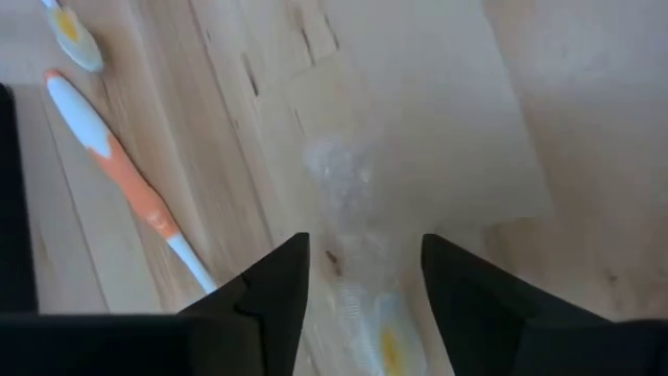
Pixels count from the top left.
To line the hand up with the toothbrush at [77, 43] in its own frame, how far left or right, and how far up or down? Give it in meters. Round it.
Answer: Move 0.13 meters to the left and 0.06 meters up.
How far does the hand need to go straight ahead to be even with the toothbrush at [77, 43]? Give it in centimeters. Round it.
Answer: 8 centimeters or so.
